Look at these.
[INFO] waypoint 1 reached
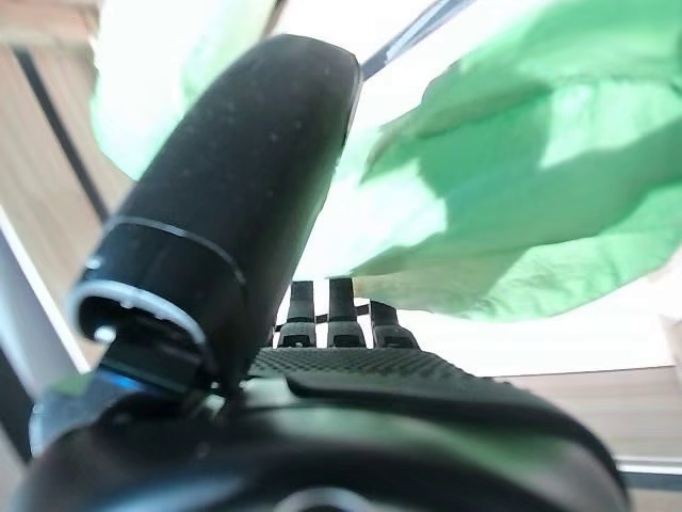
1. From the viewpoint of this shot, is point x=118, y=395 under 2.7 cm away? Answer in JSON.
{"result": false}
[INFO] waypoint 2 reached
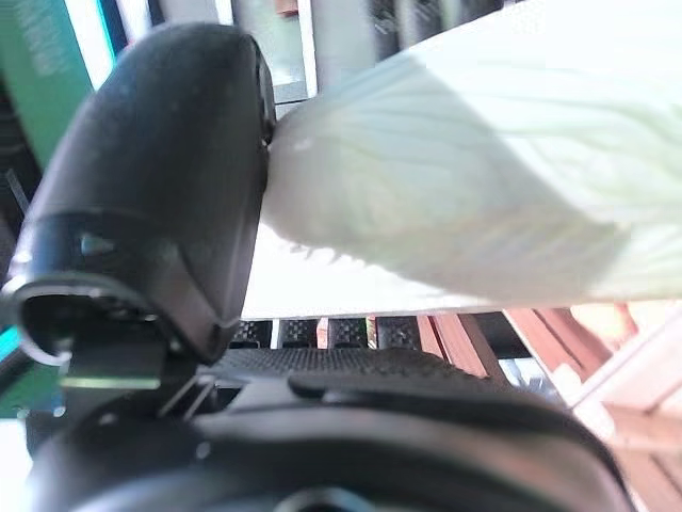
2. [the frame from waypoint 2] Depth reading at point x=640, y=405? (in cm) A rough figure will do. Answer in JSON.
{"result_cm": 28}
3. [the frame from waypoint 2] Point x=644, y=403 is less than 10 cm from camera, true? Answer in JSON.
{"result": false}
